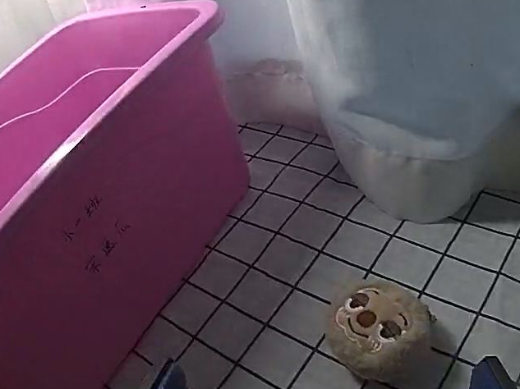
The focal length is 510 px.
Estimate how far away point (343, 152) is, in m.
0.44
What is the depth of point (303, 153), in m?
0.51
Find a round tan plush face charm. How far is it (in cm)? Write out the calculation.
Pixel: (377, 328)
Edge pixels: (348, 366), (409, 293)
Size in the image = √((409 - 348)² + (366 - 293)²) = 95 px
Physical size ≈ 6.4 cm
Distance = focal length × physical size / size in the image = 510 × 6.4 / 95 = 34.4 cm
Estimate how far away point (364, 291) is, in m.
0.35
